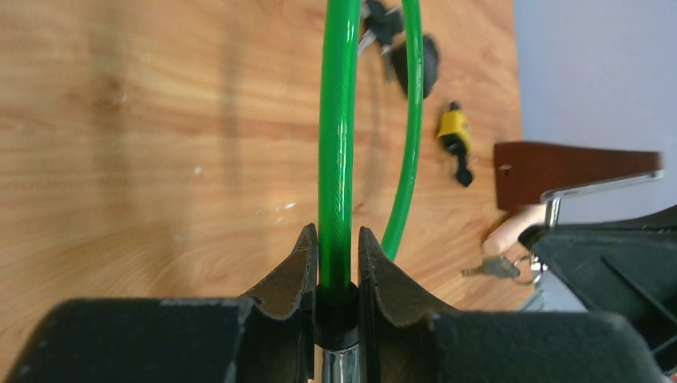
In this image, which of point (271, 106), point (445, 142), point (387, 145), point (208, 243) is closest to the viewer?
point (208, 243)

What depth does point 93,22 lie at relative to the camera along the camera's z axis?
167 millimetres

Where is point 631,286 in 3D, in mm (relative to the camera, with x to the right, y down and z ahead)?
(146, 46, 173)

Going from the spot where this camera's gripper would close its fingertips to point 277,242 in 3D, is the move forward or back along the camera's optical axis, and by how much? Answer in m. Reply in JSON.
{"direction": "forward", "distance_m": 0.089}

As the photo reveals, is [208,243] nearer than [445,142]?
Yes

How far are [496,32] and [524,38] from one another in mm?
178

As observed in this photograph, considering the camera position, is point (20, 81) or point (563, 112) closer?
point (20, 81)

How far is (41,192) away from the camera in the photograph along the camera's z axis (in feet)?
0.490

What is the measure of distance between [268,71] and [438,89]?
0.254m

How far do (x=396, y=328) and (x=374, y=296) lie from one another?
1.15 inches

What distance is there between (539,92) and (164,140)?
0.742 metres

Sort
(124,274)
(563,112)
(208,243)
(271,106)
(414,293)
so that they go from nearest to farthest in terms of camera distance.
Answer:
(414,293) → (124,274) → (208,243) → (271,106) → (563,112)

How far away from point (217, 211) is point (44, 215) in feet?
0.263

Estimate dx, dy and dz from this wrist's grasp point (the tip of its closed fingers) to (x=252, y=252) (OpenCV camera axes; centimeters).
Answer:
(-5.8, 2.0, 7.4)

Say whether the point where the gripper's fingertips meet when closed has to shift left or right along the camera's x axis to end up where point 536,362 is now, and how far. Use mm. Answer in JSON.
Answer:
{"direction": "right", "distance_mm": 19}

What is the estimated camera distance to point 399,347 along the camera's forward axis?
1.95 inches

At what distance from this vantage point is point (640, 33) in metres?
0.596

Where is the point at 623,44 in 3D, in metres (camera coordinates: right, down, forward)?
(0.501, -0.270, 0.613)

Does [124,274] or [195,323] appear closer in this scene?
[195,323]

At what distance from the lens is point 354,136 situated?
1.000 ft

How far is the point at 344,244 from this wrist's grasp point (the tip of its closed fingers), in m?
0.032

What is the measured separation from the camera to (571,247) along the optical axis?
0.174m

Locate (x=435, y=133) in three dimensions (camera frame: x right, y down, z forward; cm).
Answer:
(10.8, -7.3, 41.1)

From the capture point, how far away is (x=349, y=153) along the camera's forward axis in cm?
11.3

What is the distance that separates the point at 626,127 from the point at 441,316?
77.4 centimetres

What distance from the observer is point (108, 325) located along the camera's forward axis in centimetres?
3.3

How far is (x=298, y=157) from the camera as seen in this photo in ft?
0.840
